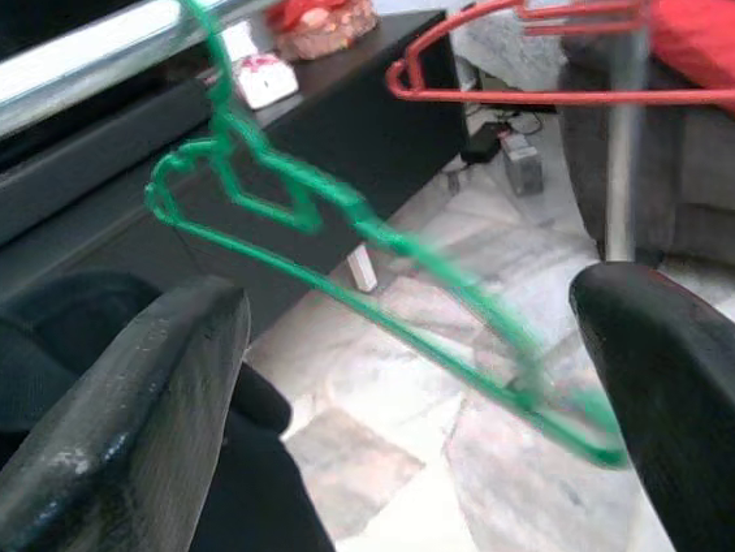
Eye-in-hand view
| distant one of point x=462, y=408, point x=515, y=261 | Point x=515, y=261 |
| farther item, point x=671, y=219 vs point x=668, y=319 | Point x=671, y=219 |
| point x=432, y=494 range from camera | 88.6 centimetres |
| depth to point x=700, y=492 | 6.7 centimetres |
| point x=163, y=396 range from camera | 6.6 centimetres |
